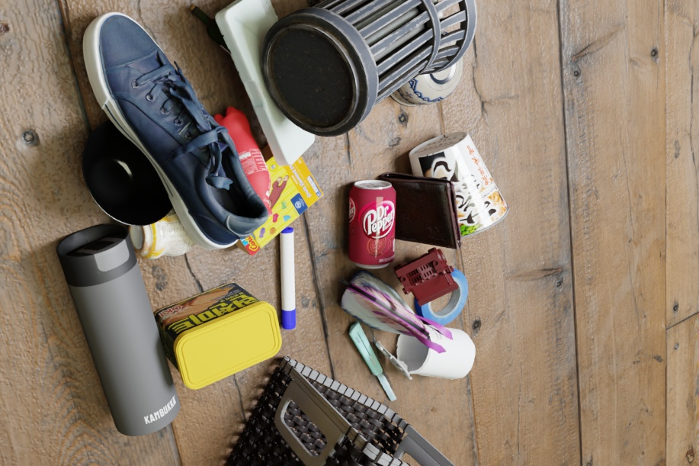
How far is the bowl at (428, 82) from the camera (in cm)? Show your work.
Edges: (391, 98), (463, 68)
Actual span parallel to the image plane ≈ 10.7 cm
Apparent span = √((463 - 391)² + (98 - 68)²) = 78 px
Focal length ≈ 700 px
Depth = focal length · actual span / apparent span = 700 · 10.7 / 78 = 96.0 cm
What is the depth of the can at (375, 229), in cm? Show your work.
Edges: (372, 179), (371, 268)
Actual span parallel to the image plane ≈ 12.4 cm
Apparent span = √((372 - 371)² + (268 - 179)²) = 89 px
Depth = focal length · actual span / apparent span = 700 · 12.4 / 89 = 97.5 cm
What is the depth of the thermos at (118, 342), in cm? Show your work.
Edges: (87, 227), (155, 431)
Actual span parallel to the image plane ≈ 25.3 cm
Apparent span = √((155 - 87)² + (431 - 227)²) = 215 px
Depth = focal length · actual span / apparent span = 700 · 25.3 / 215 = 82.4 cm
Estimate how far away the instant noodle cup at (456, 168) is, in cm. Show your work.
Edges: (433, 137), (483, 230)
Actual span parallel to the image plane ≈ 15.0 cm
Apparent span = √((483 - 433)² + (230 - 137)²) = 106 px
Depth = focal length · actual span / apparent span = 700 · 15.0 / 106 = 99.1 cm
